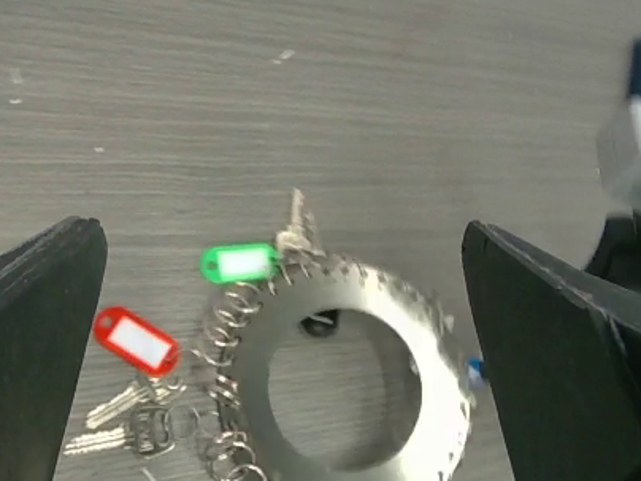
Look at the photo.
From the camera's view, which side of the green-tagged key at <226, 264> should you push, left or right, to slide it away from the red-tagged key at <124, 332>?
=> left
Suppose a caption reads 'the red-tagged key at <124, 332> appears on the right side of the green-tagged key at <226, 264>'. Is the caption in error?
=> yes
